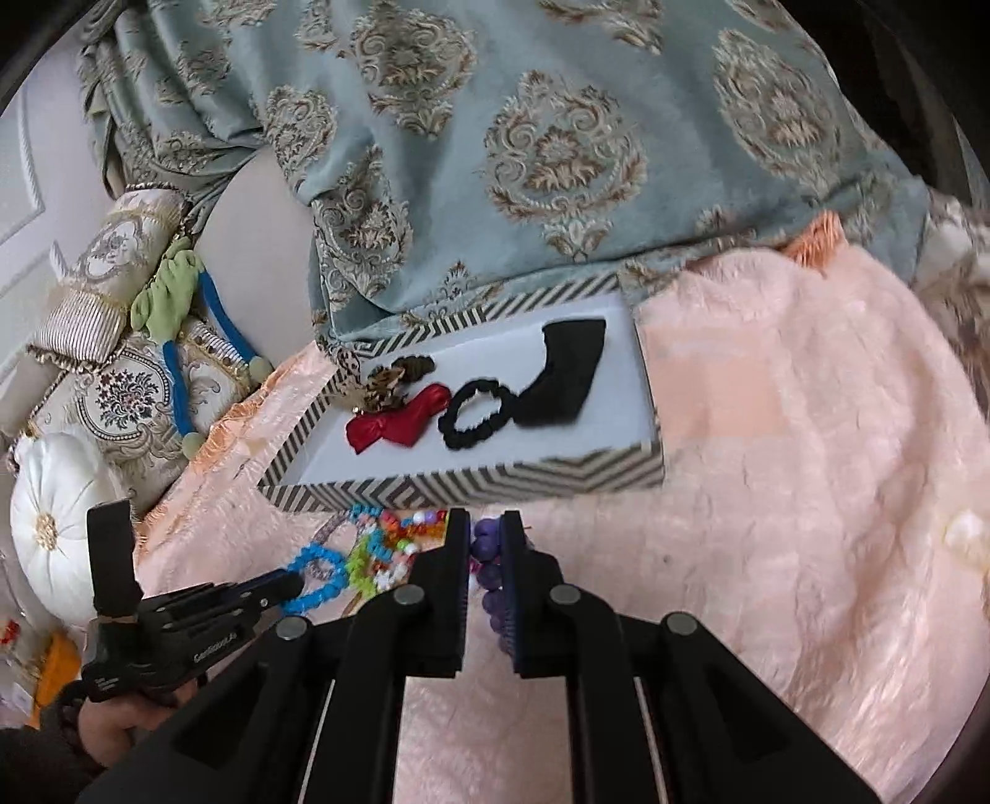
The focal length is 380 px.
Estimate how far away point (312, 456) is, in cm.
37.2
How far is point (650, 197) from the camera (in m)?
0.336
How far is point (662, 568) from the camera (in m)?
0.153
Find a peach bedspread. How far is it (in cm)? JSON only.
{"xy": [785, 444], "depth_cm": 16.2}
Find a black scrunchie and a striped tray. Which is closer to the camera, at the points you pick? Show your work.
Black scrunchie: at (458, 439), depth ≈ 28.2 cm
Striped tray: at (637, 464), depth ≈ 18.1 cm
Compare the depths: 18.1 < 28.2
Closer to the camera: striped tray
